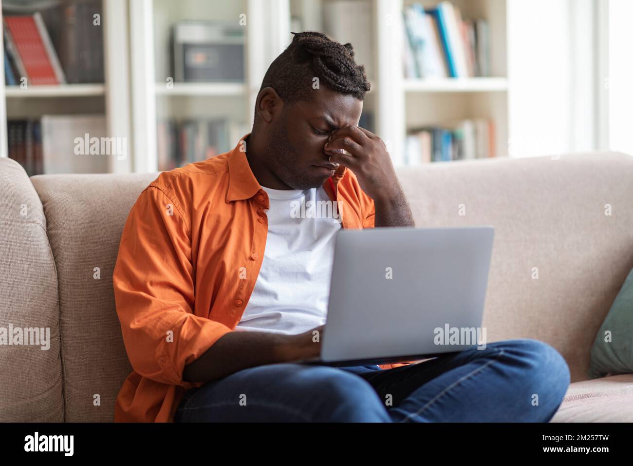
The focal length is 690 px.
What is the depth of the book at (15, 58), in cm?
240.6
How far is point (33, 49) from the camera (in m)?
2.430
